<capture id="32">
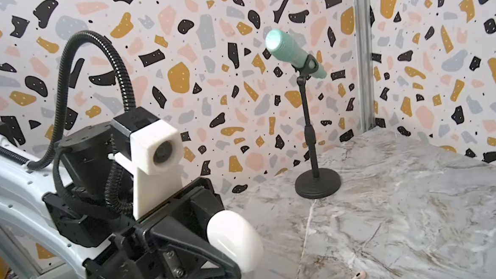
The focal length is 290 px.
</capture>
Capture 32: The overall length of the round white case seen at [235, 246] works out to 0.05 meters.
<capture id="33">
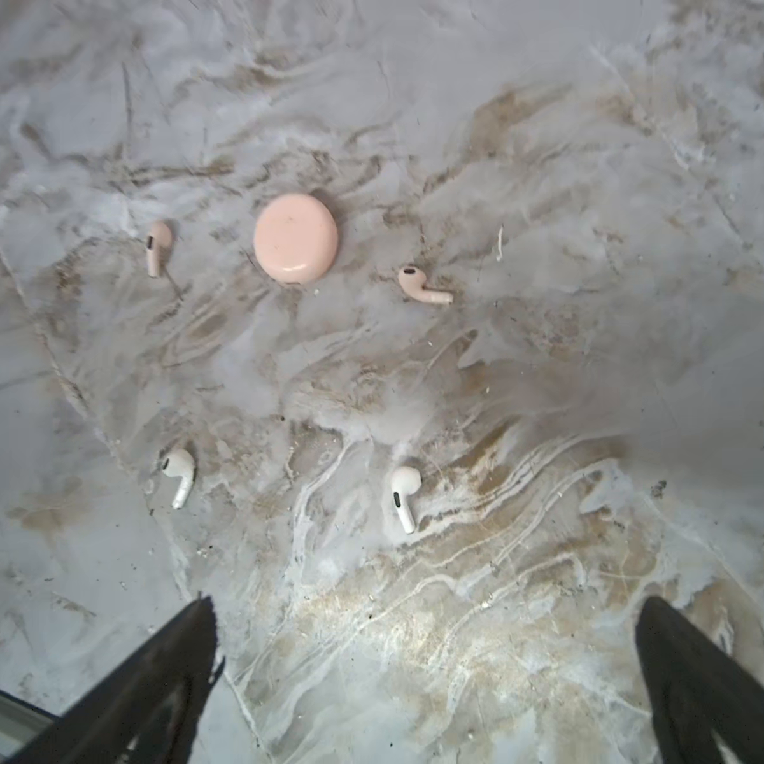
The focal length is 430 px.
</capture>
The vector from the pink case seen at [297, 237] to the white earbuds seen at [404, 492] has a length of 0.15 meters.
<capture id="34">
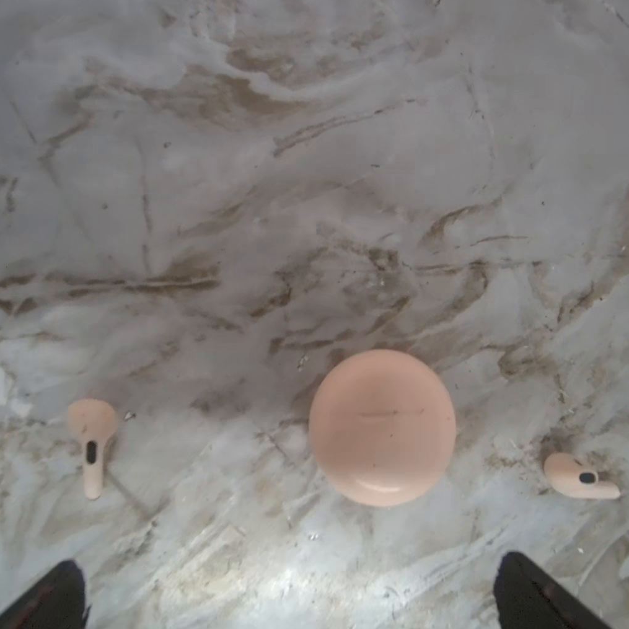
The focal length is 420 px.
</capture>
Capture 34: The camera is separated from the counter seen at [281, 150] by 0.15 meters.
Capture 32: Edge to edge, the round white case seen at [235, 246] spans 0.03 meters.
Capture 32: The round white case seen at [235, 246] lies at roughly 0.21 meters from the camera.
